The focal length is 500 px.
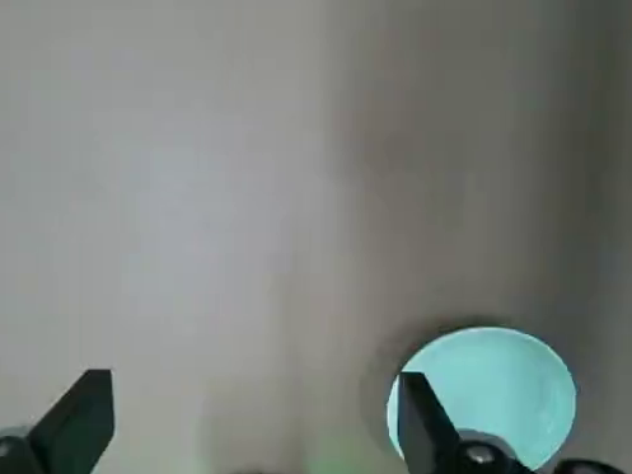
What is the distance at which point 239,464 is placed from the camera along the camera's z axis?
58.1 centimetres

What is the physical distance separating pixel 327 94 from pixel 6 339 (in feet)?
1.433

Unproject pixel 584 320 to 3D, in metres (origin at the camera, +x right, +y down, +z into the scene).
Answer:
(0.279, 0.087, 0.533)

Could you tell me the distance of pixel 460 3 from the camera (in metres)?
0.439

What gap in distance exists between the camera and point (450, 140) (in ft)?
1.556

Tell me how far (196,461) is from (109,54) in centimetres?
45.9

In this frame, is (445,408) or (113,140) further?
(445,408)

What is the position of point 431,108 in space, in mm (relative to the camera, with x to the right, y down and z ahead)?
(108, -121, 465)

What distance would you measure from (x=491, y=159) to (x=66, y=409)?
44.6 cm

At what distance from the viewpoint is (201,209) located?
489 mm

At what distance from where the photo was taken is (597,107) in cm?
46.9

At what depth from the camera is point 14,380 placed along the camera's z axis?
1.779 ft

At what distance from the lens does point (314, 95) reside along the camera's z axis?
1.506 feet

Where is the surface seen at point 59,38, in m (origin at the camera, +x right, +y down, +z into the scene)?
(-0.240, -0.185, 0.437)

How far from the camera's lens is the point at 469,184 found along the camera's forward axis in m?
0.488

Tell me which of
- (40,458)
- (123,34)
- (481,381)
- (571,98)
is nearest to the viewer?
(40,458)

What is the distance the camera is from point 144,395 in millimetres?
551

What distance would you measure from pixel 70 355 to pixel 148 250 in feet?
0.516

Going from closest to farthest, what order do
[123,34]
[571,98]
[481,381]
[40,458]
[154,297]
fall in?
[40,458], [123,34], [571,98], [154,297], [481,381]

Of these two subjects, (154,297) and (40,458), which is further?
(154,297)

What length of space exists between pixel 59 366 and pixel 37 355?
0.027 meters

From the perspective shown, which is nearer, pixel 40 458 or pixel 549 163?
pixel 40 458

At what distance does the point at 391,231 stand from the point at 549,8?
0.246 m
